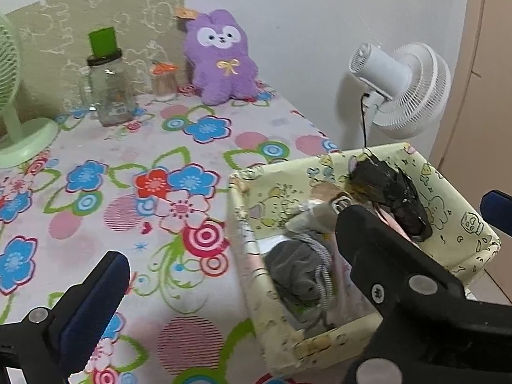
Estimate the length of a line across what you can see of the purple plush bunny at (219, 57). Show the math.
Real size ≈ 11.5 cm
Opposite edges: (192, 64), (247, 50)
Apparent size = sqrt((247 - 192)^2 + (64 - 50)^2) = 57 px
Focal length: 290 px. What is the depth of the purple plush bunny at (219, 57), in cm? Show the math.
Depth = focal length * real size / apparent size = 290 * 11.5 / 57 = 58.5 cm
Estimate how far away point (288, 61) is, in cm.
73.2
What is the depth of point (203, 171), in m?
0.400
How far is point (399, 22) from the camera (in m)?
0.761
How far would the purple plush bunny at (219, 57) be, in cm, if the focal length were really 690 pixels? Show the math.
Depth = focal length * real size / apparent size = 690 * 11.5 / 57 = 139.2 cm
